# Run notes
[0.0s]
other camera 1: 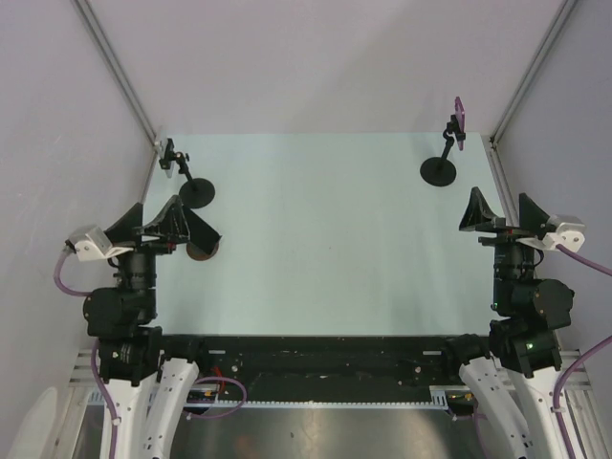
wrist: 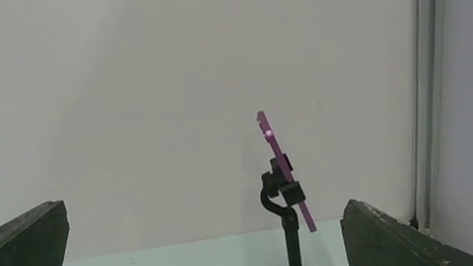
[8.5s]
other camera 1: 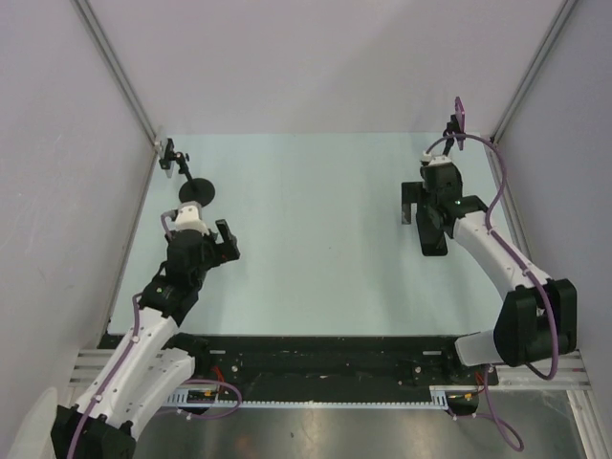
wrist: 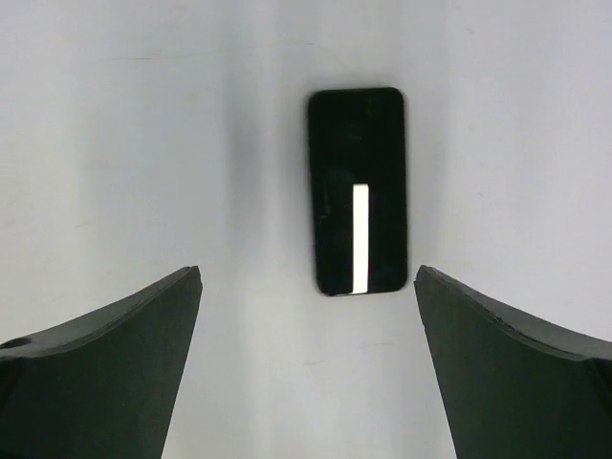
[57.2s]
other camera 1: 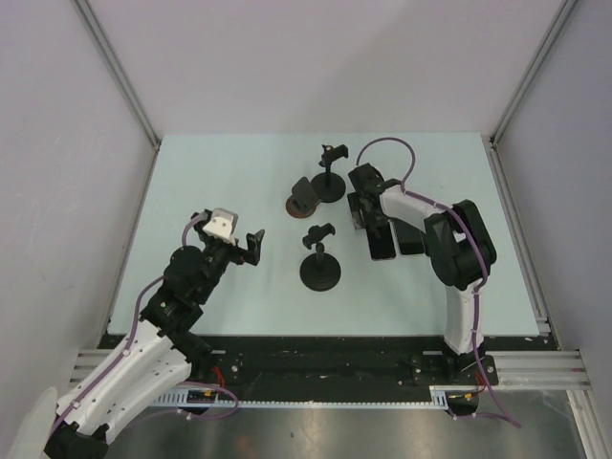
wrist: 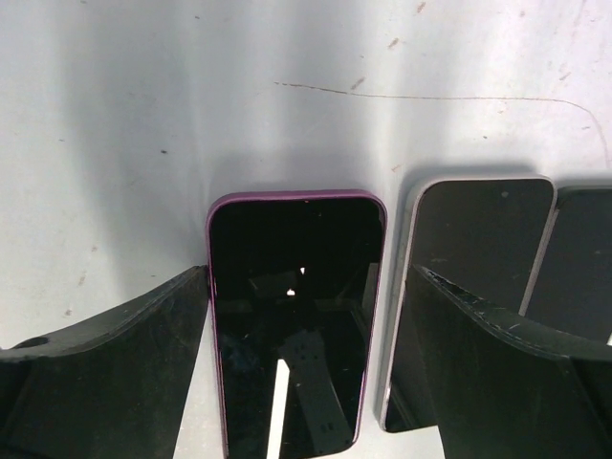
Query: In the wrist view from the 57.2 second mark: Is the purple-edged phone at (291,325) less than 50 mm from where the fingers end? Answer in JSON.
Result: {"value": true}
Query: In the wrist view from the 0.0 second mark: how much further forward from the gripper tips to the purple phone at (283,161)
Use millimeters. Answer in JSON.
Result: {"value_mm": 247}
